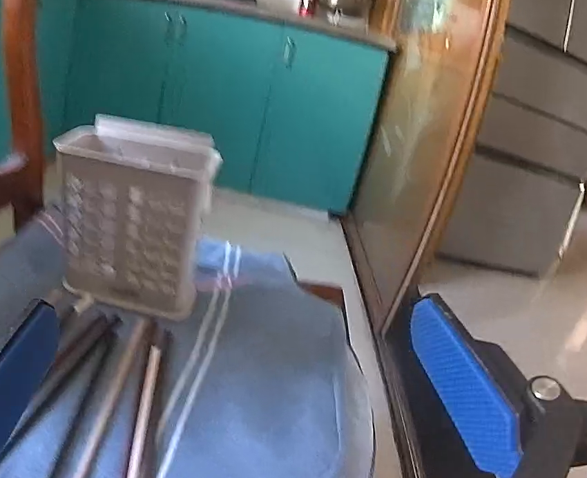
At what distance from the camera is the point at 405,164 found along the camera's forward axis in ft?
4.195

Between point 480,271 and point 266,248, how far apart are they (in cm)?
97.9

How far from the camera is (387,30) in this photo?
168.0 centimetres

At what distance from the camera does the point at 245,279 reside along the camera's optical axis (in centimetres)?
46.9

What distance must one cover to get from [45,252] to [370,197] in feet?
4.285

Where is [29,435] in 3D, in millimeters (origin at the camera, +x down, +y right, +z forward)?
(148, -179, 237)

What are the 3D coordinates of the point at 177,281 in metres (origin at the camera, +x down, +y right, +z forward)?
(0.041, -0.107, 0.386)

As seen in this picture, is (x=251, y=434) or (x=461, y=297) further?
(x=461, y=297)

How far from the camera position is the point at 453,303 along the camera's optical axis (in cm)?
147.3

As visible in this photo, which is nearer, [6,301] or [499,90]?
[6,301]

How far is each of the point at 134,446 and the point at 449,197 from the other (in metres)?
0.983

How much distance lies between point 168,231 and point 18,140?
0.237 m

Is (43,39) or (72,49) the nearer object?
(43,39)

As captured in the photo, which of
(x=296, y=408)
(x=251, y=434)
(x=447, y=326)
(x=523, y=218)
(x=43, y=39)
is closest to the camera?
(x=447, y=326)

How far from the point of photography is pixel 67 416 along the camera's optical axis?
26.7 centimetres

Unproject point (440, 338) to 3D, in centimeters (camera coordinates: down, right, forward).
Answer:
(2.7, 3.9, 10.6)

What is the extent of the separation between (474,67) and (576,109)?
0.995m

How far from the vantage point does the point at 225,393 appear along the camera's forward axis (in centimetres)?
33.5

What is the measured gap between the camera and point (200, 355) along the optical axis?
0.370 metres

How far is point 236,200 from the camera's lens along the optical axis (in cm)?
174.7

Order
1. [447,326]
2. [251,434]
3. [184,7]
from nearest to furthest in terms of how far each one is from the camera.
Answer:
[447,326] < [251,434] < [184,7]

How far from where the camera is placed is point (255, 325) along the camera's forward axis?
411mm

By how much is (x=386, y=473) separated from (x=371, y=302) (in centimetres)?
58.2
